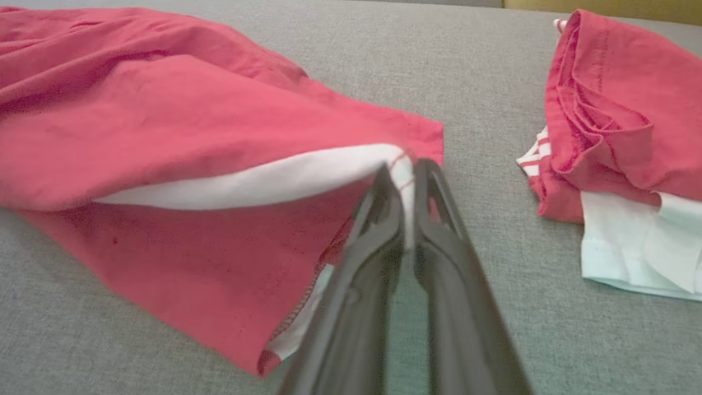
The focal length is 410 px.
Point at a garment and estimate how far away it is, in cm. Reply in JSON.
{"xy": [120, 121], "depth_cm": 16.5}
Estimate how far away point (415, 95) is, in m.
0.273
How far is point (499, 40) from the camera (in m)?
0.345
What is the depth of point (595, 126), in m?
0.217
